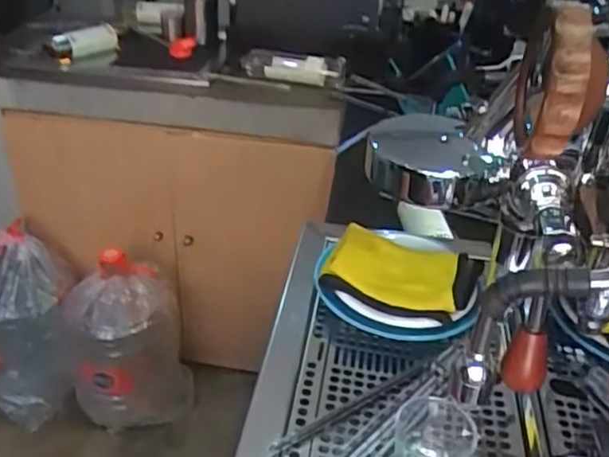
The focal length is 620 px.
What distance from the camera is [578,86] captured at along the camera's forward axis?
21.7 centimetres

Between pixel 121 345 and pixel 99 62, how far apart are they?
0.762m

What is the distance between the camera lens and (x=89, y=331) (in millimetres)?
1505

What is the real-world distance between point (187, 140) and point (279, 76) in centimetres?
32.1

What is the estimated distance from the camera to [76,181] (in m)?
1.702

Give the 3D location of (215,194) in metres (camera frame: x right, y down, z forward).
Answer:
(-0.225, -0.085, 1.560)

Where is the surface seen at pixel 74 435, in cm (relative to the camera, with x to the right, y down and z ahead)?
(-62.6, 56.5, 167.3)

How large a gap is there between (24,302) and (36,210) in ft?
1.104

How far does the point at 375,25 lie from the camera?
5.265 ft

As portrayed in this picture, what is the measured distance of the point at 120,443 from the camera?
164.2cm

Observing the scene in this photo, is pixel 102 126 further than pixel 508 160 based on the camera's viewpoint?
Yes

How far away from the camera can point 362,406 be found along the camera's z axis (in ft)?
1.584

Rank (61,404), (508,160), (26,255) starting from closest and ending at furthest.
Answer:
(508,160) < (26,255) < (61,404)

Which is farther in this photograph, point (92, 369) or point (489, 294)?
point (92, 369)

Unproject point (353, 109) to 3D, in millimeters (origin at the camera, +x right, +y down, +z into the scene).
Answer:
(108, -265, 1384)

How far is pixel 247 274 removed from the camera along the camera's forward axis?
5.393 feet

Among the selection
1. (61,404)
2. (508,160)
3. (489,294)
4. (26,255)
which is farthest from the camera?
(61,404)

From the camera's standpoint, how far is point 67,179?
1707mm

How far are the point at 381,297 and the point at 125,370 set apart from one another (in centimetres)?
116.9

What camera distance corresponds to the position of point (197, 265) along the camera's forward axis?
168.9 cm

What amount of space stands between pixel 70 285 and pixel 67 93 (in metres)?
0.510

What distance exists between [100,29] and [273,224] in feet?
2.352

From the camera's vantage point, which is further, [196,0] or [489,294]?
[196,0]
